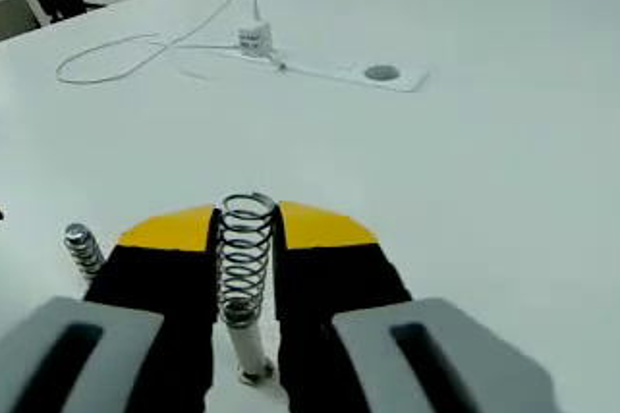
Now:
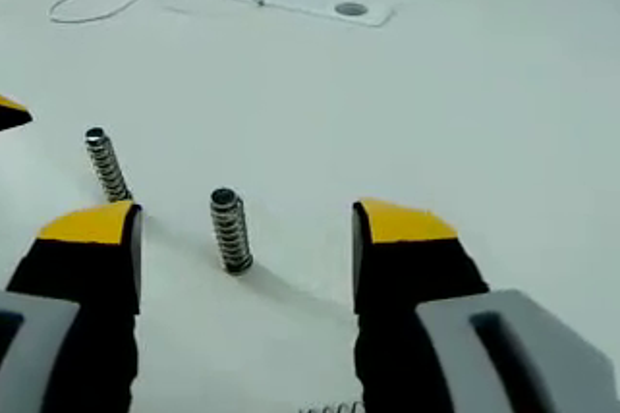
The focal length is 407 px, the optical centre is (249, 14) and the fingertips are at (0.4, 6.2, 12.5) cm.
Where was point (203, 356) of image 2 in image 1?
out of view
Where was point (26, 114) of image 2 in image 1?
out of view
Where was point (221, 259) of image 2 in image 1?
[237, 364]
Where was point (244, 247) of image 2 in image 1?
[261, 354]
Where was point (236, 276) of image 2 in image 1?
[256, 387]
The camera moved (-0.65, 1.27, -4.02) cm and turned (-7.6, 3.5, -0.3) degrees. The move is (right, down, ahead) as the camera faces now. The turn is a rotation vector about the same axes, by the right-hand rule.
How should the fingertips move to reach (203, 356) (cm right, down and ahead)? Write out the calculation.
In image 1: out of view, so can't triangulate
Depth by eye ≈ 13.6 cm
Right of the camera ≈ -2.1 cm
Down from the camera ≈ 15.6 cm
From the fingertips = (right, down, depth) − fingertips = (-2.1, 15.6, 13.6) − (0.4, 6.2, 12.5) = (-2.5, 9.4, 1.1) cm
Between the fingers? no
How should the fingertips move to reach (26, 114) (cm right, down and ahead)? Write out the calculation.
In image 1: out of view, so can't triangulate
Depth by eye ≈ 19.6 cm
Right of the camera ≈ -12.3 cm
Down from the camera ≈ 5.5 cm
From the fingertips = (right, down, depth) − fingertips = (-12.3, 5.5, 19.6) − (0.4, 6.2, 12.5) = (-12.7, -0.7, 7.1) cm
Between the fingers? no
